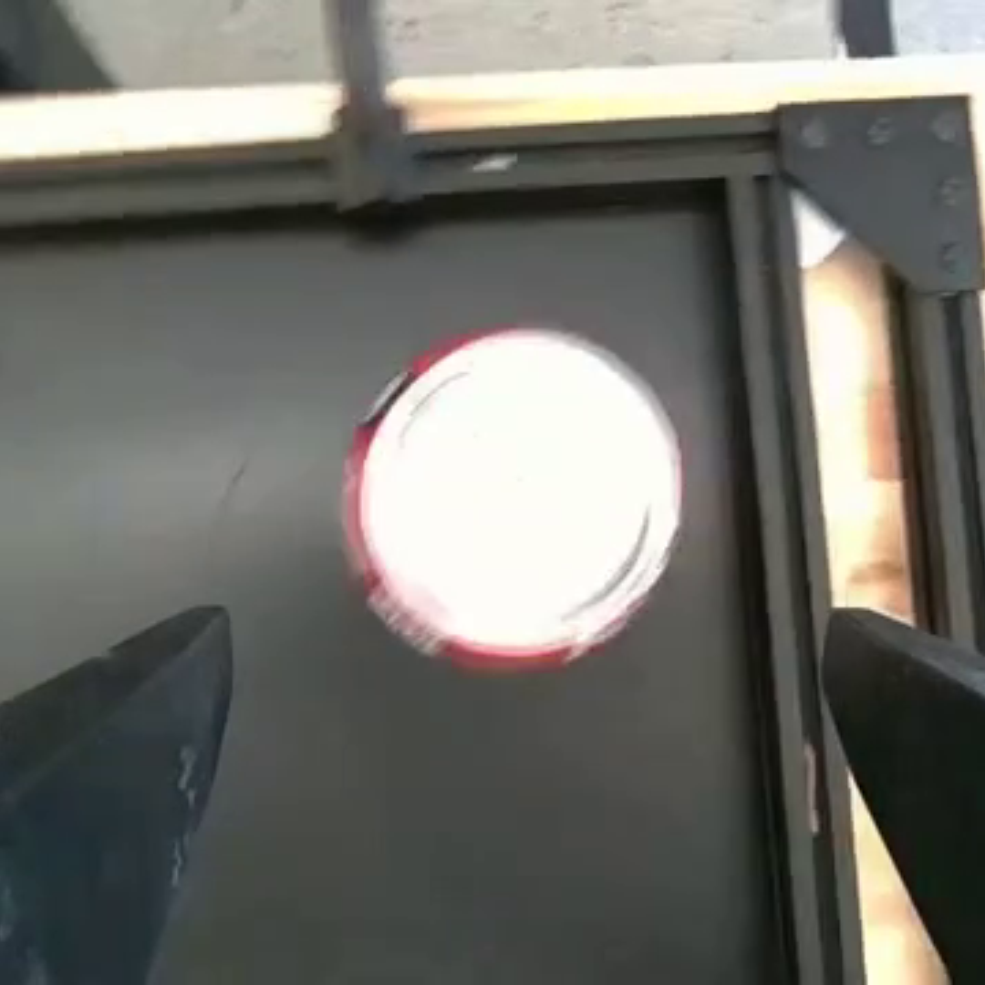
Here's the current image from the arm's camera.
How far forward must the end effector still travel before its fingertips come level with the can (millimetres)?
50 millimetres.
